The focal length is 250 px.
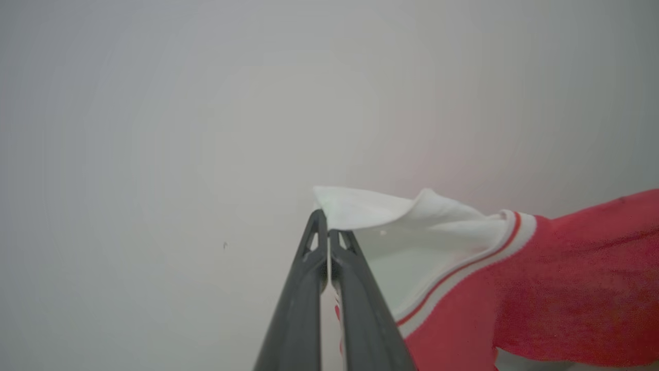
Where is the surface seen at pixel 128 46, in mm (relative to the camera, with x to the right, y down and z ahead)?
(-208, -137, 258)

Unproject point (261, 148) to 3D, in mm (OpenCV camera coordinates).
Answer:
(-74, -31, 286)

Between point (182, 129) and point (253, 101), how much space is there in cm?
8.3

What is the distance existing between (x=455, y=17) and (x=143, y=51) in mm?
347

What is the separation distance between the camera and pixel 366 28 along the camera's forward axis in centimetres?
28.0

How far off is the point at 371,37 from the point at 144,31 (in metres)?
0.243

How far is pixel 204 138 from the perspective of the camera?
0.278 metres

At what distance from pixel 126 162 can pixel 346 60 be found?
26.6cm

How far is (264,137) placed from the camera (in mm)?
285

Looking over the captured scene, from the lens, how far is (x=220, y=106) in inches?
10.86

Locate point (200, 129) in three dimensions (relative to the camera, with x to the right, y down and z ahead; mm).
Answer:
(-139, -52, 276)

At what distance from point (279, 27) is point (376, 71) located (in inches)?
4.59

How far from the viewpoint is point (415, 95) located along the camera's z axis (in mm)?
294

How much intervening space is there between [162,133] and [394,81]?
10.43 inches

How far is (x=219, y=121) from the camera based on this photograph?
27.8cm

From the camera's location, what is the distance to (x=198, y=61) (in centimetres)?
26.9

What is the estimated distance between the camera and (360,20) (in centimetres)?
27.8

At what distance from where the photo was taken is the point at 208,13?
0.264 metres
